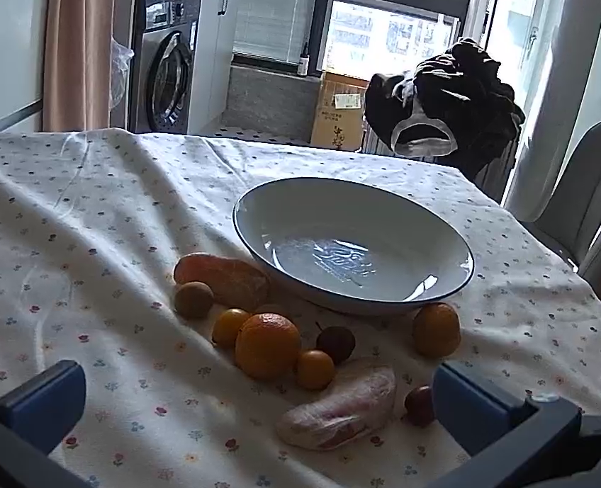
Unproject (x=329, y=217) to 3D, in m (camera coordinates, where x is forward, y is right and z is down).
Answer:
(0.504, 0.027, -0.026)

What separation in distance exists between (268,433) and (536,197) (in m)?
1.376

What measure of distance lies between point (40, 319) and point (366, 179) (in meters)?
0.441

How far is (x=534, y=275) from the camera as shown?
509 mm

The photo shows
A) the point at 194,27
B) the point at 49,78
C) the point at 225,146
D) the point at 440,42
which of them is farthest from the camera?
the point at 440,42

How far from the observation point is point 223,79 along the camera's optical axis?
2788 mm

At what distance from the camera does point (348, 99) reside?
102.39 inches

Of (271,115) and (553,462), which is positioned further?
(271,115)

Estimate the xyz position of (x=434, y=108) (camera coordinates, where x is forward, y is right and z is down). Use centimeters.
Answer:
(135.8, 36.5, -36.4)

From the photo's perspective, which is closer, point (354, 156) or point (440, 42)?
point (354, 156)

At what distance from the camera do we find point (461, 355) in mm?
381

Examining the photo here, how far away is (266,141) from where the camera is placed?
9.558 ft

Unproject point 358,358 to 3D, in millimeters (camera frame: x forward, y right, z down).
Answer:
(348, 40, 76)

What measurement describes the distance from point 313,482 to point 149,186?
362mm

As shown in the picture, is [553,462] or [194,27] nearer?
[553,462]

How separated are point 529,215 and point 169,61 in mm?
1422

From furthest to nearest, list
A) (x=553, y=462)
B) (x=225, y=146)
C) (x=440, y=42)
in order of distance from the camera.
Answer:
(x=440, y=42) > (x=225, y=146) > (x=553, y=462)

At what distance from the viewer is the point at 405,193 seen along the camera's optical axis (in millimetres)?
632

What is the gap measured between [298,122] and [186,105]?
0.845 m

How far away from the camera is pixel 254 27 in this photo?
2898 mm

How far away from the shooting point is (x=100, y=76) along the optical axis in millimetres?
1346

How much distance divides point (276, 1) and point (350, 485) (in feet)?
9.754

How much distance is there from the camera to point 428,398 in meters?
0.308
